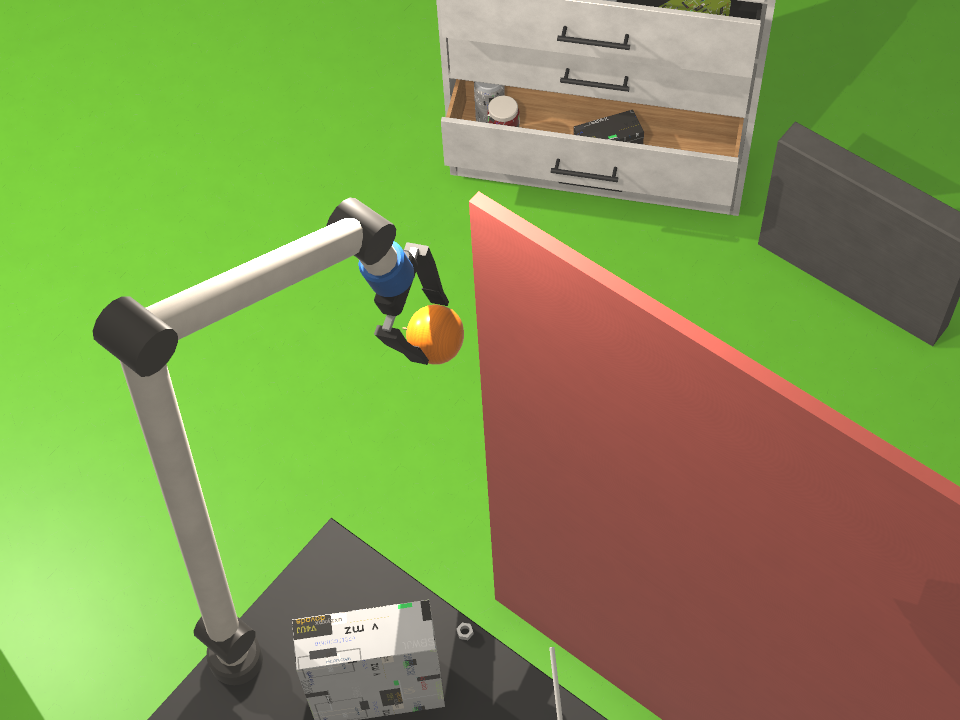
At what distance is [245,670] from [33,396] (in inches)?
60.57

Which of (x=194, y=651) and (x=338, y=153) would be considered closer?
(x=194, y=651)

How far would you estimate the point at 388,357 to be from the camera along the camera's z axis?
347.0cm

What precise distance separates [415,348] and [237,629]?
418 millimetres

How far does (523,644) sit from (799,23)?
1710mm

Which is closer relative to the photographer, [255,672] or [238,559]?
[255,672]

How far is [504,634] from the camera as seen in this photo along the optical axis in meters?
3.138

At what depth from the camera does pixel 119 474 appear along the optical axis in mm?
3346

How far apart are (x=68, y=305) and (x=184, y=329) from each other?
6.985 ft

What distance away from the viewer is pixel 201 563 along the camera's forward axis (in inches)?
72.66

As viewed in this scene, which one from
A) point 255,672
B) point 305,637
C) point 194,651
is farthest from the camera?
point 194,651

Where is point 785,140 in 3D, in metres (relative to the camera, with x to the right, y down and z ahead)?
(0.613, -0.440, 3.273)

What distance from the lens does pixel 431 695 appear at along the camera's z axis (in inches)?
80.62

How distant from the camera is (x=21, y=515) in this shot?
10.844ft

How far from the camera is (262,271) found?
5.343ft

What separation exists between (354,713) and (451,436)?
1338 millimetres

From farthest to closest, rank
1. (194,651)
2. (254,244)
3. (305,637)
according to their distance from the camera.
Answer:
(254,244), (194,651), (305,637)

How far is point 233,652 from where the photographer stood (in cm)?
203.1

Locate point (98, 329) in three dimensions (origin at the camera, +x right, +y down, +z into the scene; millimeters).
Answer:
(-349, -28, 1491)

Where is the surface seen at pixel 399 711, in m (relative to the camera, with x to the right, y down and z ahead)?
(-0.103, 0.448, 2.081)

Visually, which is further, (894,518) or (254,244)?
(254,244)

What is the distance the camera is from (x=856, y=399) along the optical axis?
3379 mm

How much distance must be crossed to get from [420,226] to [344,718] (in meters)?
1.743
